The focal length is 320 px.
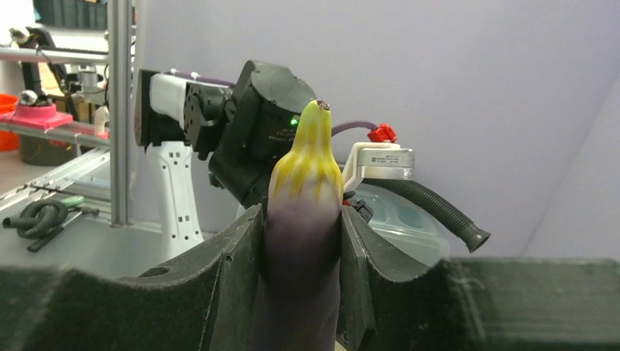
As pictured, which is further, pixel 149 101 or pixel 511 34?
pixel 511 34

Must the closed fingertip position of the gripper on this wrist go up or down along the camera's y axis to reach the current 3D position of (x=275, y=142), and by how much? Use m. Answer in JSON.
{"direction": "up", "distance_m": 0.043}

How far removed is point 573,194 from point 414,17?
1.752 feet

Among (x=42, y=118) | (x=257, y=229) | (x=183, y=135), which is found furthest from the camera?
(x=42, y=118)

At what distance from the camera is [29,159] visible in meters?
1.931

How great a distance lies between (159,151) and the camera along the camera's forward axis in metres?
0.487

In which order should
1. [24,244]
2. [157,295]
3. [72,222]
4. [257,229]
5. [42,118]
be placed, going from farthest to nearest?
[42,118] → [72,222] → [24,244] → [257,229] → [157,295]

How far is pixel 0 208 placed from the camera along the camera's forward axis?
71.5 centimetres

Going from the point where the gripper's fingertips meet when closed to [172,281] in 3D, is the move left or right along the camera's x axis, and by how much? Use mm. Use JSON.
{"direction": "left", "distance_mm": 22}

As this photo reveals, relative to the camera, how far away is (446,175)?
75.2cm

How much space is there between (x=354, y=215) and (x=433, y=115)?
2.100 ft

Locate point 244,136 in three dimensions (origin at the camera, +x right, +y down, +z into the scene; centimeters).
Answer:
(-5.6, -3.0, 25.1)

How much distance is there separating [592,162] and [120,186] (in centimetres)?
104.8

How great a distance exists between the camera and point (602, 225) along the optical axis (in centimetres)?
63.1

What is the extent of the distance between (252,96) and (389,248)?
171 mm

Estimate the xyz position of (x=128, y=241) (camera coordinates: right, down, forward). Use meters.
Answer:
(-0.421, 0.152, 0.707)

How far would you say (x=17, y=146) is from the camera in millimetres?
2011

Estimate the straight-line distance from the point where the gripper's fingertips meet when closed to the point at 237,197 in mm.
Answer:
146

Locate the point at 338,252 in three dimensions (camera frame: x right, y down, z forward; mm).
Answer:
(10, 33, 135)

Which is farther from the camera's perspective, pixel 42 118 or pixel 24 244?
pixel 42 118

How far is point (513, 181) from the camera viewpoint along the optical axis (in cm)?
75.5

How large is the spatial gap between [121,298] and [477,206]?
85.8 centimetres

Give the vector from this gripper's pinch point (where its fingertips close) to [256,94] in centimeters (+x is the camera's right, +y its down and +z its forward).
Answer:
(-3.6, -7.5, 7.7)

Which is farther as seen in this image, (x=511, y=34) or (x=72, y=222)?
(x=72, y=222)

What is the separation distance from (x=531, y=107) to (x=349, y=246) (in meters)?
0.765

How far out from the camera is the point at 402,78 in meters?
0.672

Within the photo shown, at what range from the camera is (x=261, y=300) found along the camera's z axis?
135 millimetres
